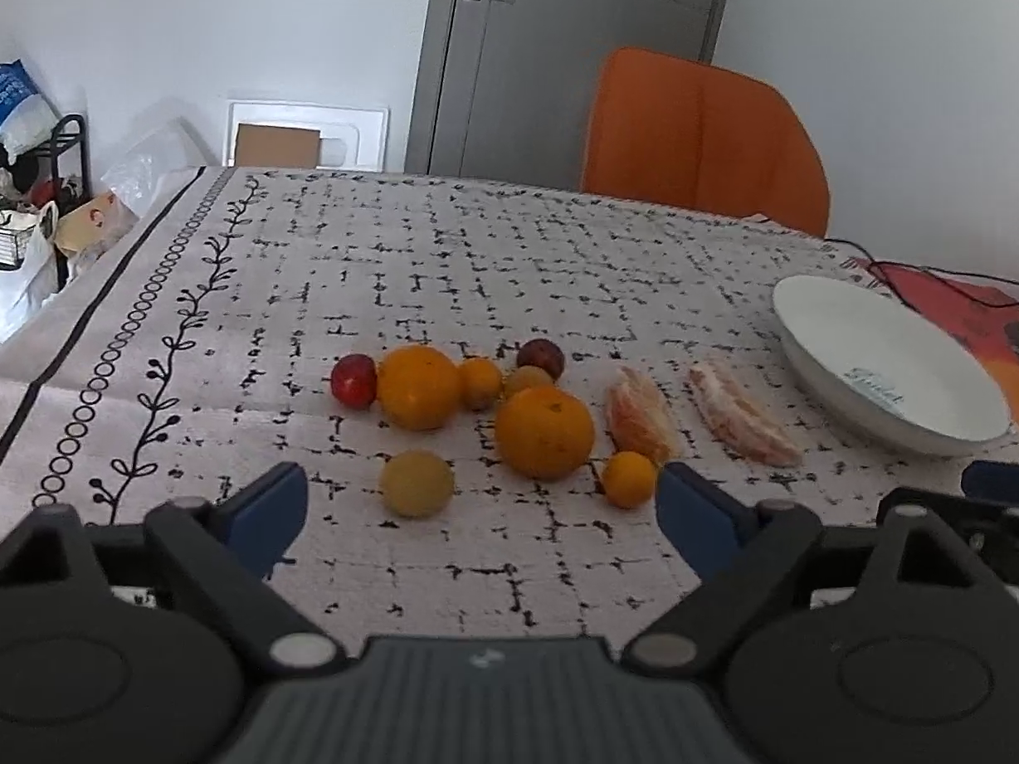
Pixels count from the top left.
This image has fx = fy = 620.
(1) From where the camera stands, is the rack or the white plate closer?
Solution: The white plate.
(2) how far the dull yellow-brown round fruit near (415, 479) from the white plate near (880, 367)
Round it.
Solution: ~38 centimeters.
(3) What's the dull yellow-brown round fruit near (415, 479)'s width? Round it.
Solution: ~3 centimeters.
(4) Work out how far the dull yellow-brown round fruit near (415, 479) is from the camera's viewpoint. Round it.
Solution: ~23 centimeters.
